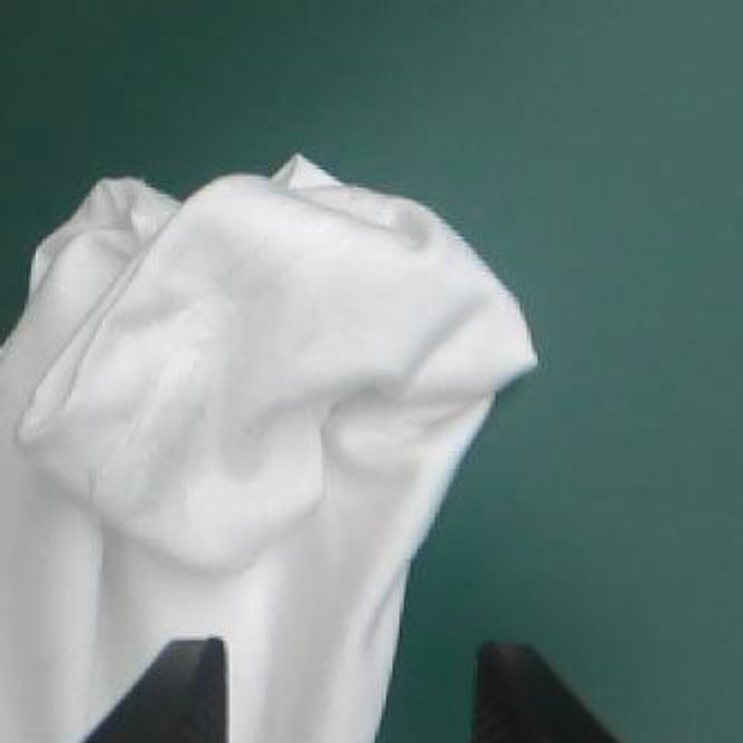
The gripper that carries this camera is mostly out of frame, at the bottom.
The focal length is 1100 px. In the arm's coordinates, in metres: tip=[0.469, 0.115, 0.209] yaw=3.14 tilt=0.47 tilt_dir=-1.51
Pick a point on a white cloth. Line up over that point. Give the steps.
White cloth: at (217, 427)
Spot straight below the gripper: (355, 637)
Offset right in the image ≈ -0.028 m
Offset up in the image ≈ 0.043 m
Image right, in the arm's axes = (cos(yaw), sin(yaw)) = (cos(3.14), sin(3.14)) = (-1.000, 0.002)
Image up, in the arm's axes = (-sin(yaw), cos(yaw)) = (-0.002, -1.000)
Move = offset right · image right + offset up · image up = -0.028 · (-1.000, 0.002) + 0.043 · (-0.002, -1.000) = (0.028, -0.043) m
Goal = tip + move = (0.469, 0.115) + (0.028, -0.043) = (0.497, 0.072) m
Length of the move = √(0.028² + (-0.043)²) = 0.051 m
Lined up already (within 0.02 m)? 0.051 ≥ 0.02, so no
